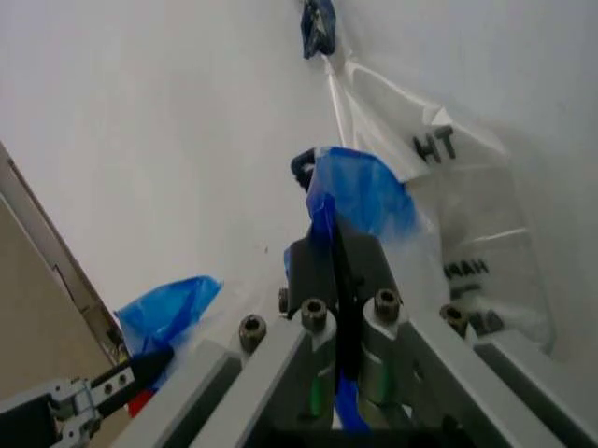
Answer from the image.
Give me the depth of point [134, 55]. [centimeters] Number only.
54.6

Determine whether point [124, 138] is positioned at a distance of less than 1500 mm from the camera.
Yes

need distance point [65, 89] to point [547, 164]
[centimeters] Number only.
87.4

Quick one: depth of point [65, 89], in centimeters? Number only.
64.4

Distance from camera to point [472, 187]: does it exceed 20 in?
No

